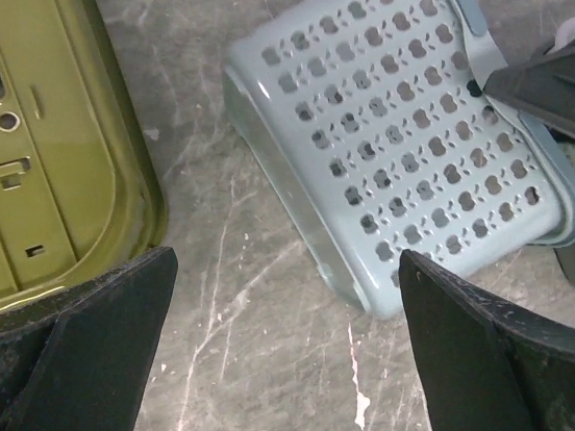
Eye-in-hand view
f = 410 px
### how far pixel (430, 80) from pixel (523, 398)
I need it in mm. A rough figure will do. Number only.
249

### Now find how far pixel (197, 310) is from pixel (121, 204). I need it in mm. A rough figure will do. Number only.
184

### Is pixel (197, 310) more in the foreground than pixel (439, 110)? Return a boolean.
false

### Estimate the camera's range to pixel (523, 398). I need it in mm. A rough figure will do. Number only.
72

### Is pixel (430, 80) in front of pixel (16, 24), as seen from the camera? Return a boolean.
false

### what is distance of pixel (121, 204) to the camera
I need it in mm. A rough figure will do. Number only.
244

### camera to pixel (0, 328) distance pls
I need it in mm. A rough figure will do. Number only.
72

